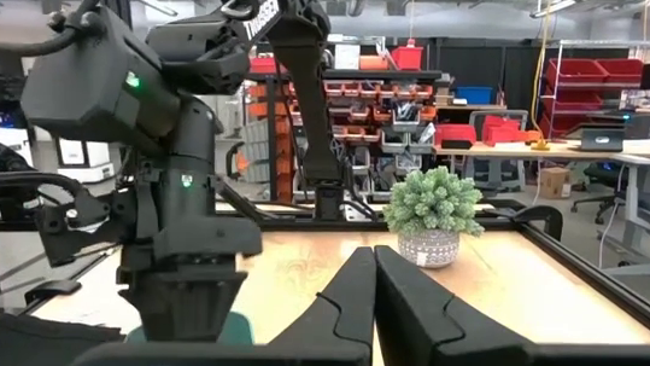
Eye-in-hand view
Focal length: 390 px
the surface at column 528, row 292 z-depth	497 mm.
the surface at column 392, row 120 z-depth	2151 mm.
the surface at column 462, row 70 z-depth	3755 mm.
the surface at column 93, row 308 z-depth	470 mm.
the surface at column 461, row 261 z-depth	593 mm.
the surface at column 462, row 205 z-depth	536 mm.
